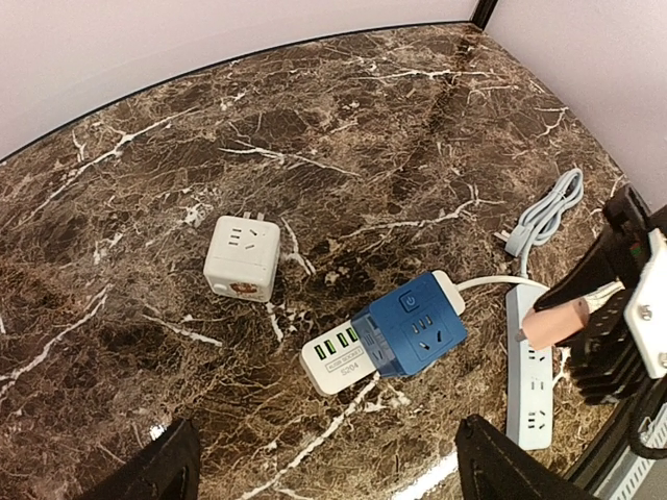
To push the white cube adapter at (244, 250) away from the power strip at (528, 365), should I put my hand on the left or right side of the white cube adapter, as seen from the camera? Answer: Right.
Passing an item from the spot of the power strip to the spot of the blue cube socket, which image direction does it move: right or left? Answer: Left.
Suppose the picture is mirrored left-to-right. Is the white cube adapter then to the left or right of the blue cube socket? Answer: Right.
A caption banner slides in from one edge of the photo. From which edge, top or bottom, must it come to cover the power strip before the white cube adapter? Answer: Bottom.
